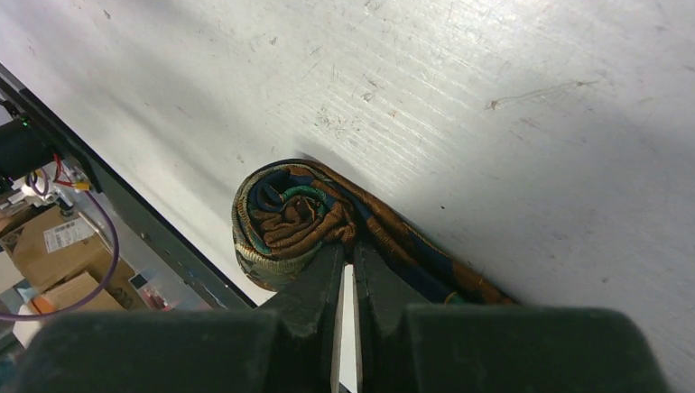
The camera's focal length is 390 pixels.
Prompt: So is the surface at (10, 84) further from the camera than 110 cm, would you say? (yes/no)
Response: No

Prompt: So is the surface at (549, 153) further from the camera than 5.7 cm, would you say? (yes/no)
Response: Yes

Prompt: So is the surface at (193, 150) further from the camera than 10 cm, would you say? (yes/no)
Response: Yes

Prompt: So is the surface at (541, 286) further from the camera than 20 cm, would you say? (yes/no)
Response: No

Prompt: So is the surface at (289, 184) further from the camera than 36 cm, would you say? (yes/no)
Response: No

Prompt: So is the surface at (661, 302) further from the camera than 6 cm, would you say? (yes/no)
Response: Yes

